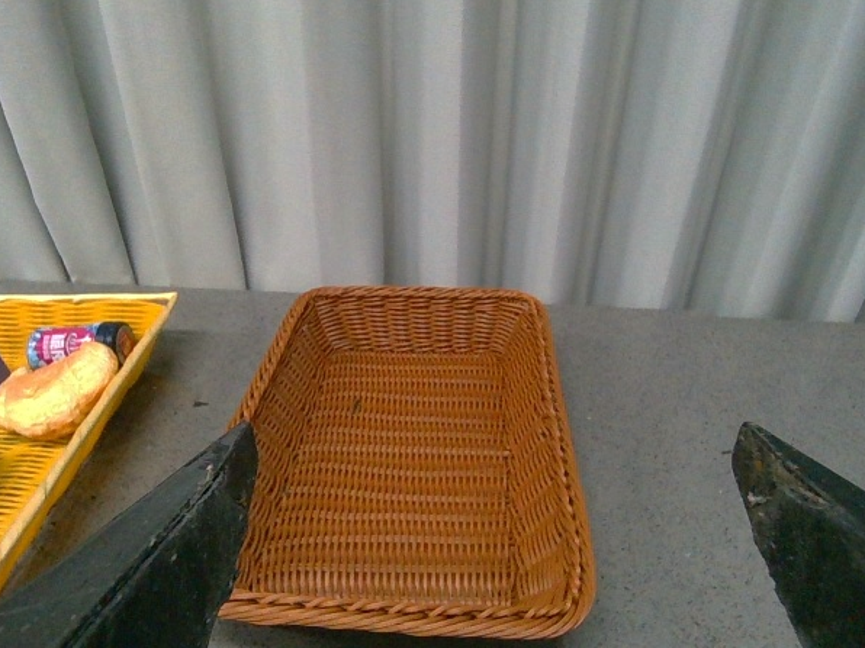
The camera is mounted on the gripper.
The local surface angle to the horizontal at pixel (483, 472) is 1°.
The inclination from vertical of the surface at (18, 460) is 88°.
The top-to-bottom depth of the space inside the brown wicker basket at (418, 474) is 0.053 meters.
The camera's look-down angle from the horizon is 31°.
